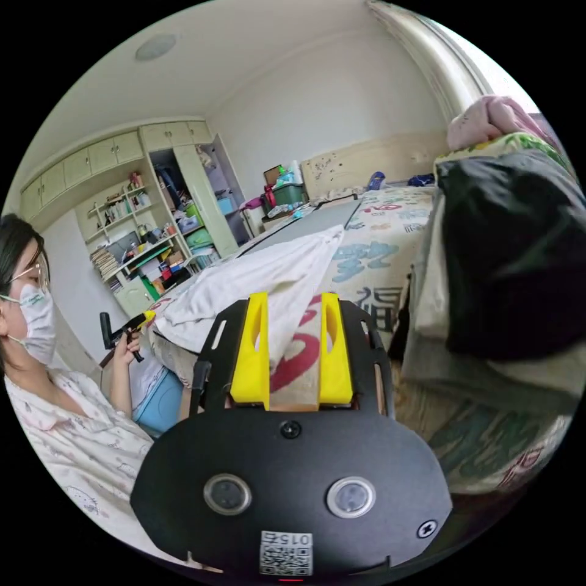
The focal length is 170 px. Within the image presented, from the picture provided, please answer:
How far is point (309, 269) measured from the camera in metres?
0.42

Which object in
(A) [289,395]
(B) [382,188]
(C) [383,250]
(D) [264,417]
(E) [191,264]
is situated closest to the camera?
(D) [264,417]

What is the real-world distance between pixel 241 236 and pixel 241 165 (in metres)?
1.49

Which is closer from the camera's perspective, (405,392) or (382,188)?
(405,392)

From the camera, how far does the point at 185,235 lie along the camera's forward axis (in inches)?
101.31

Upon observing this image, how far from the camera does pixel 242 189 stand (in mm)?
2954

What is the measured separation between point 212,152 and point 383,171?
129.10 inches

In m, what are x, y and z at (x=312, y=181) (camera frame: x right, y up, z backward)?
(0.307, 1.803, -2.330)

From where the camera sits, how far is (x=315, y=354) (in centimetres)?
23.6

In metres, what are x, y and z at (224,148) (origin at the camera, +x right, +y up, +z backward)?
(-1.361, 2.944, -2.499)

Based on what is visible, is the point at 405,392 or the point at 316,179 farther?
the point at 316,179

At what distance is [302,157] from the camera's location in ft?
7.20

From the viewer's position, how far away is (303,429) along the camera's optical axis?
4.5 cm

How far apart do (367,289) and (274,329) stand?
0.597 ft

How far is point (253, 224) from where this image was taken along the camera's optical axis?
275.3 cm

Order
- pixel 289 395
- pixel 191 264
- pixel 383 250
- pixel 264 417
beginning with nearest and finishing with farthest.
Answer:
1. pixel 264 417
2. pixel 289 395
3. pixel 383 250
4. pixel 191 264

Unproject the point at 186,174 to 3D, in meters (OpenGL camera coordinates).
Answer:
(-1.881, 2.162, -2.243)

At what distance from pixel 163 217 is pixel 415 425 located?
3.47 meters

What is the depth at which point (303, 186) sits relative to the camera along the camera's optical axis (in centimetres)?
246.3

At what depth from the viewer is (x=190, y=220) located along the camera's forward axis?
253.2 centimetres

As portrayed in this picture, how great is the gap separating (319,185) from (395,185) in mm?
1129

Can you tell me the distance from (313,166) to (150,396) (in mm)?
3141
